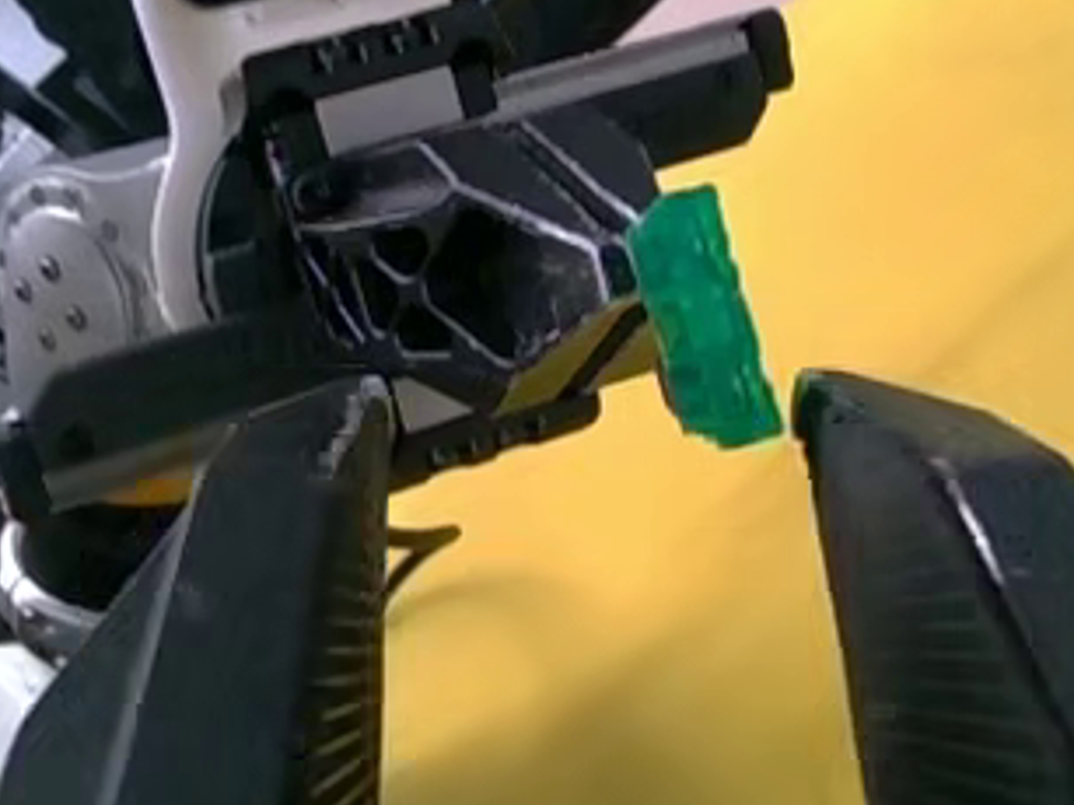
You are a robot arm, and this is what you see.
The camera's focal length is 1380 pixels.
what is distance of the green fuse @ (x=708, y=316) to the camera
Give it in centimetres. Around 10.8 cm
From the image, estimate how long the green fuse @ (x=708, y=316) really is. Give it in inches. Around 0.8 in
